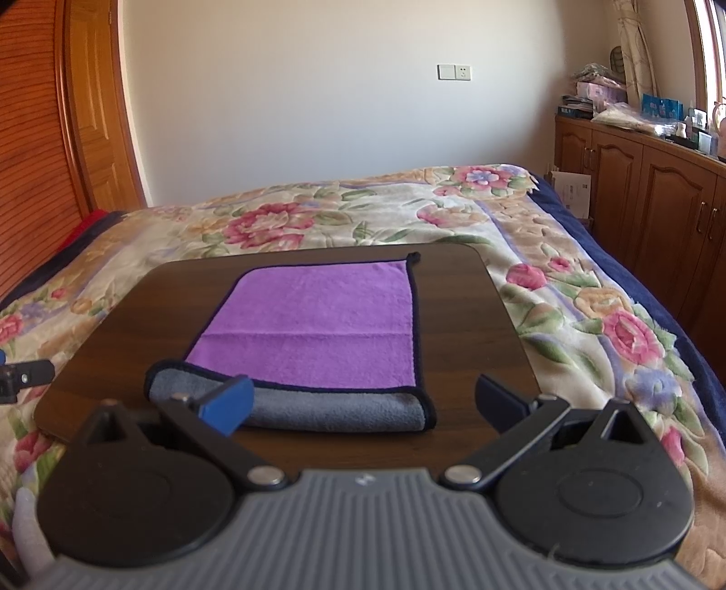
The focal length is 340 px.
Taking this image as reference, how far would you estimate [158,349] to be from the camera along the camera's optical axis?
40.5 cm

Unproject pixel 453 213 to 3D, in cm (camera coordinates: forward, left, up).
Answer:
(74.9, -20.3, 20.0)

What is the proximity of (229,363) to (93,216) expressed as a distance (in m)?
0.993

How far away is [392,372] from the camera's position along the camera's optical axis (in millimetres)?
345

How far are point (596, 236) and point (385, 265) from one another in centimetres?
132.0

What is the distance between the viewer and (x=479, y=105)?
1487 mm

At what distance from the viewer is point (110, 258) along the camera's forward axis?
0.706 metres

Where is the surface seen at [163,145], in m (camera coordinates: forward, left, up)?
(1.634, 1.248, 0.946)

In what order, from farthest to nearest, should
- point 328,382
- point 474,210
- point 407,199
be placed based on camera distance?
point 407,199, point 474,210, point 328,382

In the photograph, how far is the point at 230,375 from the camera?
0.355m

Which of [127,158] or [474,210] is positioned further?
[127,158]

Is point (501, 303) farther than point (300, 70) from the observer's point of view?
No

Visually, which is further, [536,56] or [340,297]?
[536,56]

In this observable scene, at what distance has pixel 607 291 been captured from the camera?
0.450 meters

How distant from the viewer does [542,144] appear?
155.7 cm

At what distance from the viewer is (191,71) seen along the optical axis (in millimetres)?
1397

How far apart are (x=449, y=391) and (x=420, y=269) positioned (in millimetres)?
250

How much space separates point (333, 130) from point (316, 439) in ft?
5.504

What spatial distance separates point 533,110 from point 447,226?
54.14 inches

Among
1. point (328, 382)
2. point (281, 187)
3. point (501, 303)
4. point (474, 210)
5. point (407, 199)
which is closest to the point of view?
point (328, 382)

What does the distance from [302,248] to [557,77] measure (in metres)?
1.748

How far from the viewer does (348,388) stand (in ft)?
1.075

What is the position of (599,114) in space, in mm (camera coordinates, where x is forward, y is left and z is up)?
(1041, -1021, 807)
